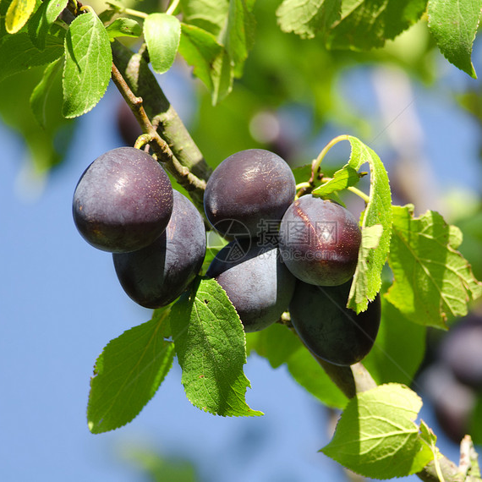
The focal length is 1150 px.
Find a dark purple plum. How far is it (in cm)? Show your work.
Position in the image: (165, 259)
Opposite edges: (134, 300), (199, 212)
Span in pixels = sqrt((199 - 134)**2 + (300 - 212)**2) = 109 px
Physical span ~ 3.7 cm
Distance from the camera = focal length * physical span / span in pixels = 1150 * 3.7 / 109 = 39.0 cm
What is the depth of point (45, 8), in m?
0.375
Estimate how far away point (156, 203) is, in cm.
37.5
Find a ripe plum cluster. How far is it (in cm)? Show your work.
Position in the image: (250, 256)
Opposite edges: (78, 185), (380, 302)
Span in pixels = sqrt((380 - 78)**2 + (302 - 185)**2) = 324 px
Physical span ~ 11.1 cm
Distance from the camera = focal length * physical span / span in pixels = 1150 * 11.1 / 324 = 39.4 cm
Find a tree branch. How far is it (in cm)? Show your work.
Position in the image: (161, 120)
Opposite edges: (115, 41), (201, 198)
Span in pixels = sqrt((201 - 115)**2 + (198 - 41)**2) = 179 px
Physical span ~ 6.5 cm
Distance from the camera = focal length * physical span / span in pixels = 1150 * 6.5 / 179 = 41.8 cm
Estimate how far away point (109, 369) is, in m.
0.420
